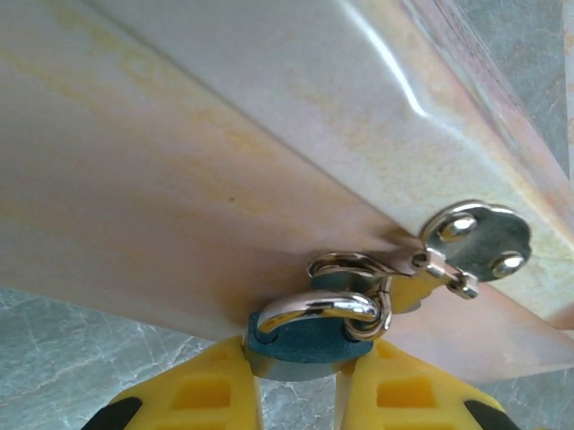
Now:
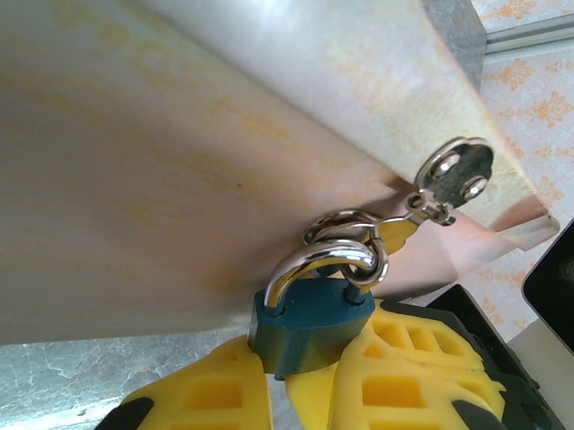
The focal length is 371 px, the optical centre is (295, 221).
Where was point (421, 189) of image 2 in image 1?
moved
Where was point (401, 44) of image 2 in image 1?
moved
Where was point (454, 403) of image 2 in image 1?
on the gripper
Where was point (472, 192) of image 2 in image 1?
moved
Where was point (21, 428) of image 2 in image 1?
out of view
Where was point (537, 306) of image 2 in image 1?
out of view
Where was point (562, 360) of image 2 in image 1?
out of view
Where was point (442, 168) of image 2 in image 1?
moved
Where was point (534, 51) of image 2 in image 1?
out of view
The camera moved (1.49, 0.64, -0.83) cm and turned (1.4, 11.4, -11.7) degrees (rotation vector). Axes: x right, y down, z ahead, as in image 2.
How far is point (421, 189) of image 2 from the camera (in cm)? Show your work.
Same point in image 1: it moved, so can't triangulate
Estimated depth ≈ 6.1 cm
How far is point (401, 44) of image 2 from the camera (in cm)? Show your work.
Same point in image 1: it moved, so can't triangulate
Estimated depth ≈ 4.3 cm
